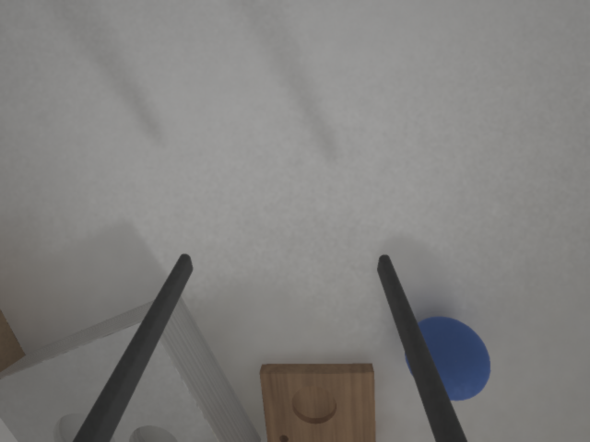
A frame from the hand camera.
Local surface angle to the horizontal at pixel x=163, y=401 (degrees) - 0°
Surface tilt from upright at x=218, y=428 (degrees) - 0°
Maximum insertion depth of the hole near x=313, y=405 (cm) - 0.4cm
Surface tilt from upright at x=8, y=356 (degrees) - 0°
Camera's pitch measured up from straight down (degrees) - 13°
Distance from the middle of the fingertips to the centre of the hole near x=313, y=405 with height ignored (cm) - 10.5cm
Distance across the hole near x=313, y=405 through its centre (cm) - 2.8cm
